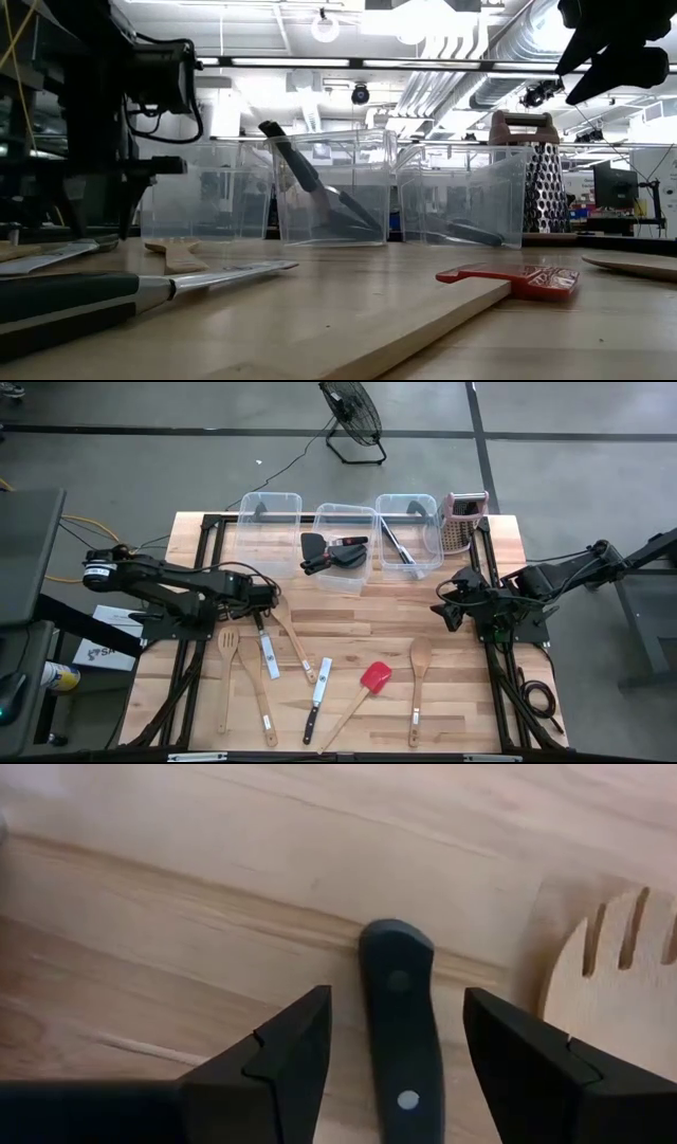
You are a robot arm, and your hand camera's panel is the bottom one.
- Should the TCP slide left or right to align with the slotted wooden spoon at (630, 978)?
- I'm going with right.
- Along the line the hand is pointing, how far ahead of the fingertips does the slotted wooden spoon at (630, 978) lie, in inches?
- Around 0.7 in to go.
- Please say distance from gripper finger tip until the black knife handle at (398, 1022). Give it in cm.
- The black knife handle at (398, 1022) is 1.0 cm away.
